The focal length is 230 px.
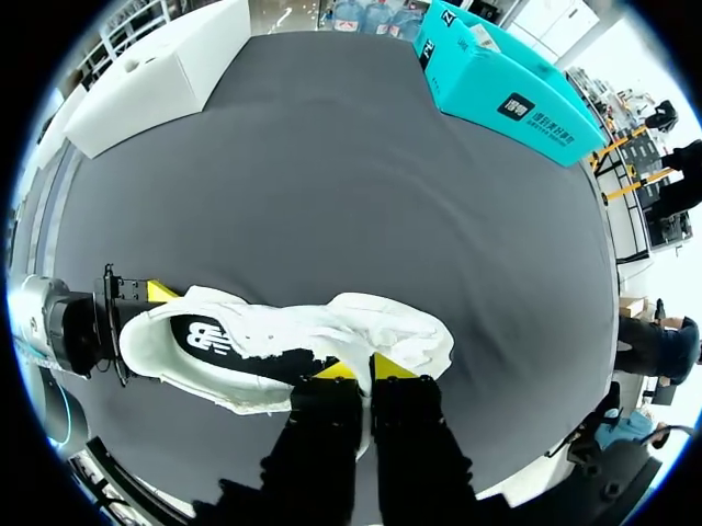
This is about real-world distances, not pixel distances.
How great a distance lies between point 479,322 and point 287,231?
25.5 centimetres

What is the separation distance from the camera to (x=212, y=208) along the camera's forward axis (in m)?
0.221

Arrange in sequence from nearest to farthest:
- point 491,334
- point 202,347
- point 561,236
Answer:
1. point 202,347
2. point 491,334
3. point 561,236

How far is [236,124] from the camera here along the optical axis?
0.239m

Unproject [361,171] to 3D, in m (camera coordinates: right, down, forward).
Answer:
(-0.007, -0.119, 0.262)

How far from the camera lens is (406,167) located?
0.275 meters

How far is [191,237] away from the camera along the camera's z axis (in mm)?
212

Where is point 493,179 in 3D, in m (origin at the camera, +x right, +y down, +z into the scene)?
(0.198, -0.143, 0.305)

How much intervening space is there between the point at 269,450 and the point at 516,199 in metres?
0.506

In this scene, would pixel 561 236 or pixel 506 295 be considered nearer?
pixel 506 295

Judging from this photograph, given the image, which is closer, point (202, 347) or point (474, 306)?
point (202, 347)

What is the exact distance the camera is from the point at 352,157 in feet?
0.861

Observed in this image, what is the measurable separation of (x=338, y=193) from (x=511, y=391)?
371mm

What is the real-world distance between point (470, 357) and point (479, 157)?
30.1cm

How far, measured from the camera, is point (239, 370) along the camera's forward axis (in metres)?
0.176

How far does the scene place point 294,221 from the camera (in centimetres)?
23.9

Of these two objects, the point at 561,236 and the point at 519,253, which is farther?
the point at 561,236

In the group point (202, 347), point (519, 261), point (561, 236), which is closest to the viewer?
point (202, 347)

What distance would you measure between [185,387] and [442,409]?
0.281 meters

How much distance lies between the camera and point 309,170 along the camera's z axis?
250 millimetres

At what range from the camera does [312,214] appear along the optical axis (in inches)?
9.58

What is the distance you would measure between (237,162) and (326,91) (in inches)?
6.93

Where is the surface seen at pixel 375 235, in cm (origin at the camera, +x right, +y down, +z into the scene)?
(0.9, -3.8, 25.4)
